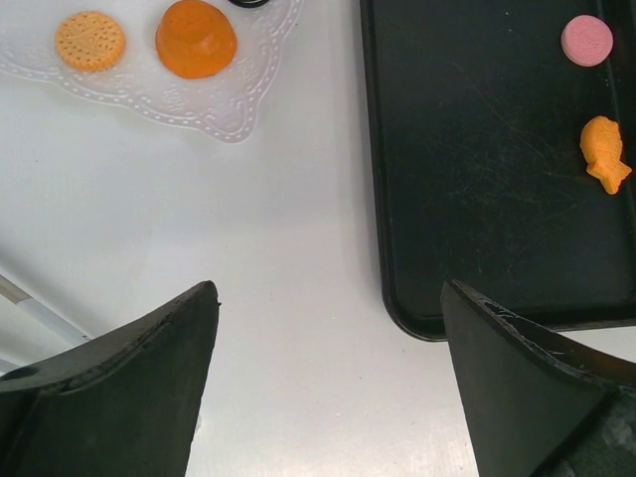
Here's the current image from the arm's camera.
Q: In a mirror-image copy of this photo, is the orange pudding to the right or left of the orange cookie at pixel (x=89, y=40)?
A: left
Q: If things can only be pushed rightward in the camera's view, which of the pink cookie at pixel (x=587, y=40) or the orange cookie at pixel (x=89, y=40) should be pushed to widen the gap between them?
A: the pink cookie
Q: If a robot correctly reported which side of the orange pudding the pink cookie at pixel (x=587, y=40) is on, what did it report, right or left?
A: right
